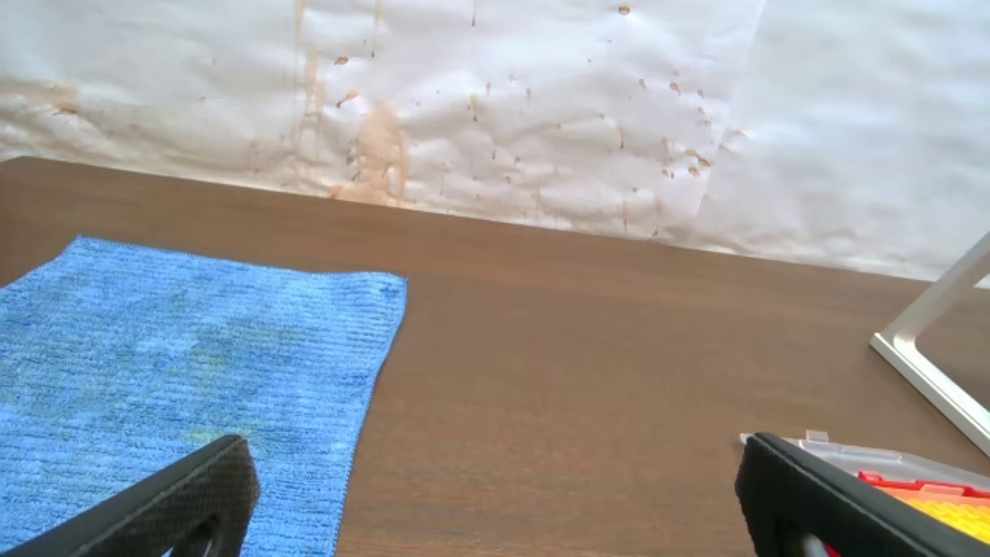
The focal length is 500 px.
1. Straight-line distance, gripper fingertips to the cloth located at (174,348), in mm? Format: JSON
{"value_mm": 336}
